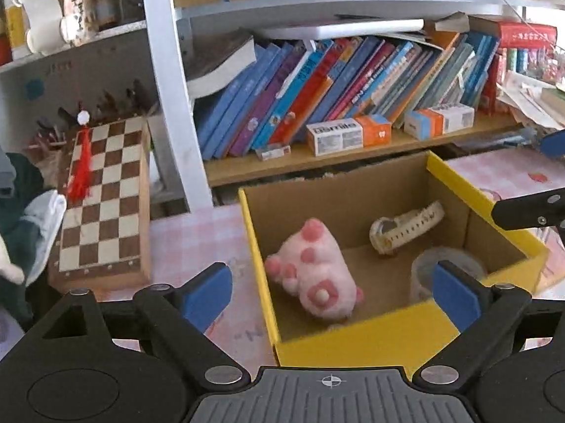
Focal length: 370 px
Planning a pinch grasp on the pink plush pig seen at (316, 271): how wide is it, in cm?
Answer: Around 6.5cm across.
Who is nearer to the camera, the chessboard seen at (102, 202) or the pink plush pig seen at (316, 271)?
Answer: The nearer one is the pink plush pig.
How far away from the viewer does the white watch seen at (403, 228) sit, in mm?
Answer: The camera is 406mm from the white watch seen at (403, 228).
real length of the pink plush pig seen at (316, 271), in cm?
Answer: Maybe 10.1cm.
